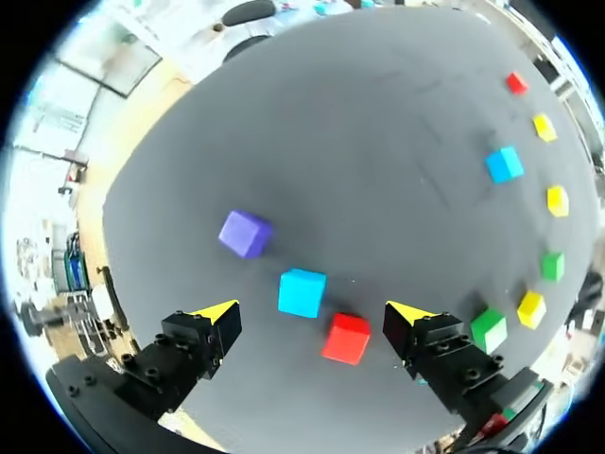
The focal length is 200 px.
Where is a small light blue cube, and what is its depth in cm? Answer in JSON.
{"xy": [301, 288], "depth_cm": 13.8}
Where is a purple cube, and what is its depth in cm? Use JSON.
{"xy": [244, 234], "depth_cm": 14.8}
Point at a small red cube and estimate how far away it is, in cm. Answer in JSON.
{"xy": [350, 333], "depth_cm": 13.2}
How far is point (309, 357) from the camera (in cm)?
16.5
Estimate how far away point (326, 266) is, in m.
0.166
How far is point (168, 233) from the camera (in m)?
0.195
